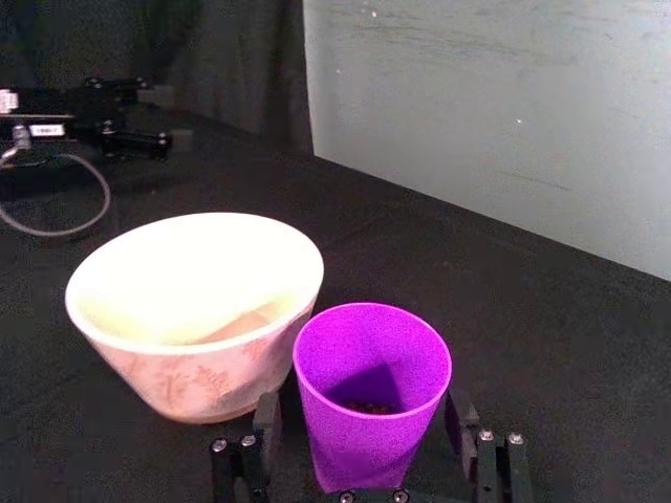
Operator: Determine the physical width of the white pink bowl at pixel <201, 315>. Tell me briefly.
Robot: 5.1 inches wide.
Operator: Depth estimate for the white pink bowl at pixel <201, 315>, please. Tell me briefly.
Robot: 11.3 inches from the camera.
